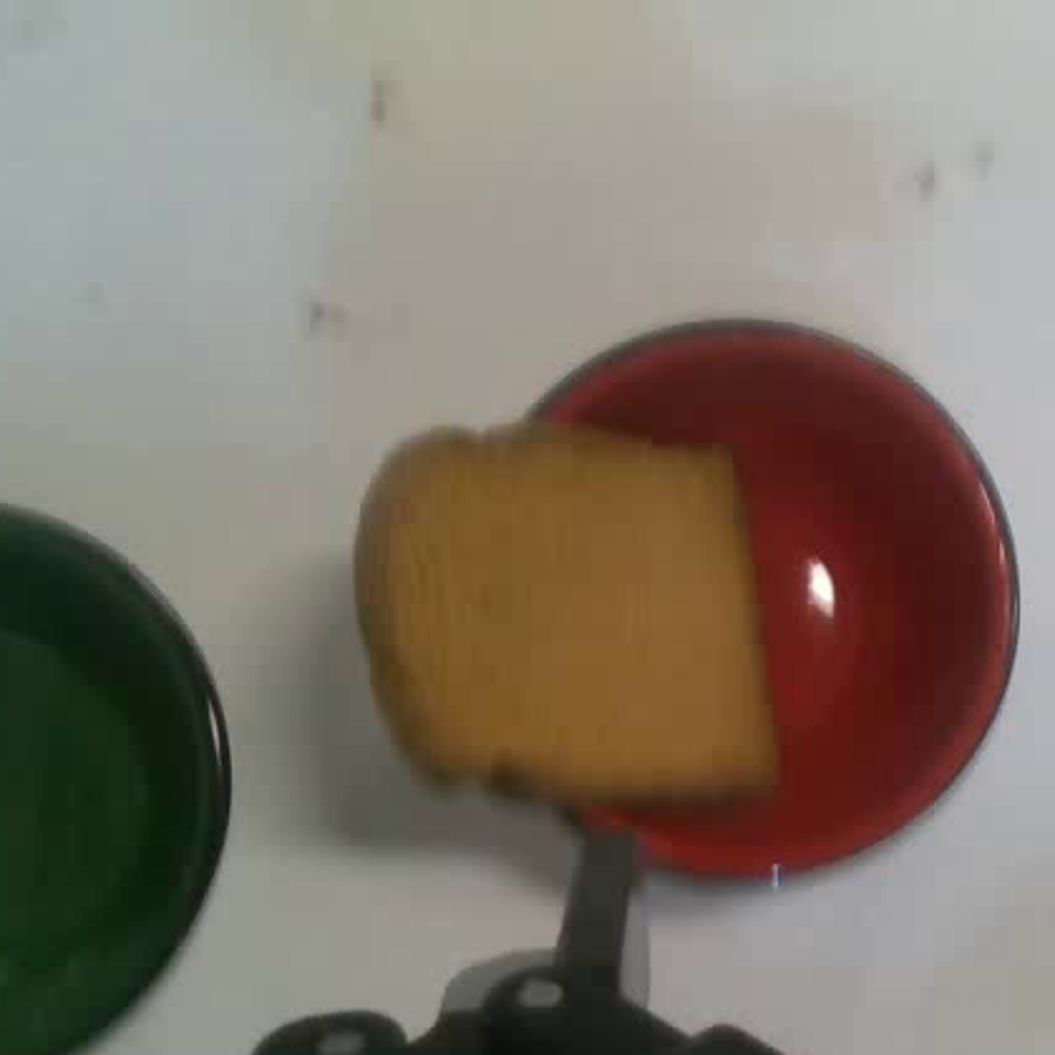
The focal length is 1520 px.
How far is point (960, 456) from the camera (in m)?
0.451
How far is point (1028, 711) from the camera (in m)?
0.477
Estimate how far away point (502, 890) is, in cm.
46.0
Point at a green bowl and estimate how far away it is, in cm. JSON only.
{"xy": [13, 794], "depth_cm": 44.8}
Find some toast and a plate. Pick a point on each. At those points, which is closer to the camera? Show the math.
Toast: at (570, 643), depth ~ 40.2 cm
Plate: at (895, 580), depth ~ 47.2 cm
Compare the depths: 40.2 < 47.2
Closer to the camera: toast
